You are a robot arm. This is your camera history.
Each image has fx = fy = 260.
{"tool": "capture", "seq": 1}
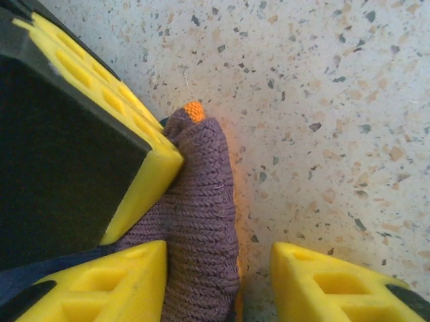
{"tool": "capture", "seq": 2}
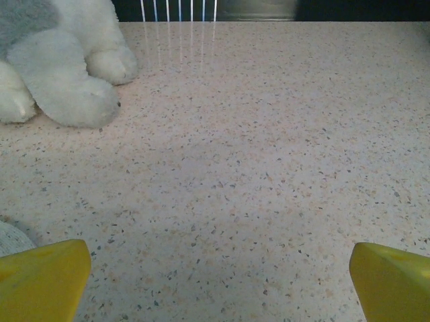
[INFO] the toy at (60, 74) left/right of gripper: Left
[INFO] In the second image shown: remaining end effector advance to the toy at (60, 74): 143 mm
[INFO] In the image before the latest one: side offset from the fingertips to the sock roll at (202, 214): Left: 6 mm
